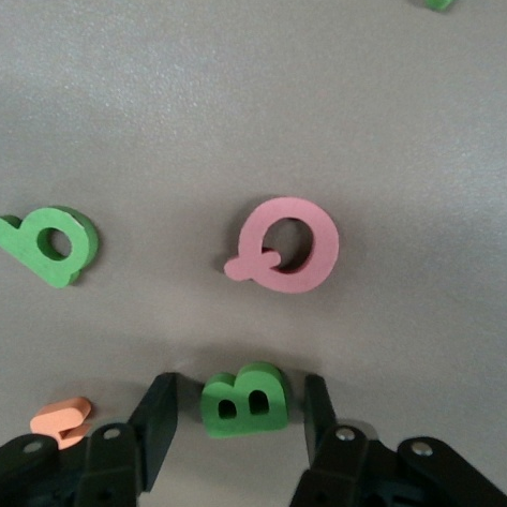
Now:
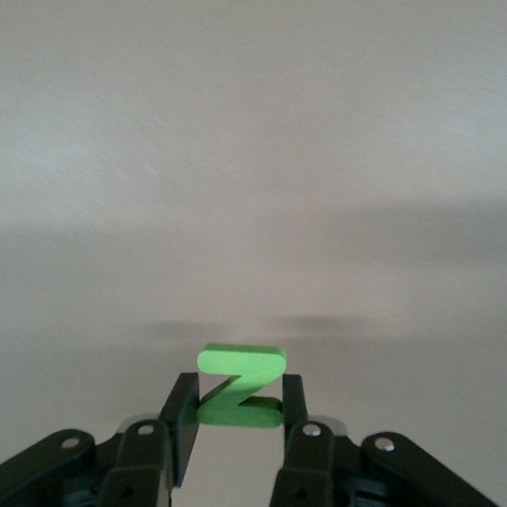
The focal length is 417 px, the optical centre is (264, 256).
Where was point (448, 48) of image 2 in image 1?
out of view
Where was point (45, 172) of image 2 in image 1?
out of view
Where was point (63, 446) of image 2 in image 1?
on the gripper
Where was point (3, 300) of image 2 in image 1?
[410, 279]
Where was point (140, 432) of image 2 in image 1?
on the gripper
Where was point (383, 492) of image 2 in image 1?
on the gripper
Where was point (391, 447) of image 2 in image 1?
on the gripper
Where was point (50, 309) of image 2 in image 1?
[470, 311]
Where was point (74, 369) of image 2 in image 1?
[458, 397]
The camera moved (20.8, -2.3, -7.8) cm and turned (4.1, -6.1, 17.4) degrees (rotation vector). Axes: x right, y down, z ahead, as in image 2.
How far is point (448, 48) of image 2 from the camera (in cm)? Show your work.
In image 1: out of view, so can't triangulate
Estimated depth ≈ 19.3 cm
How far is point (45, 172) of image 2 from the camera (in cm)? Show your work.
In image 1: out of view, so can't triangulate
Estimated depth ≈ 20.9 cm
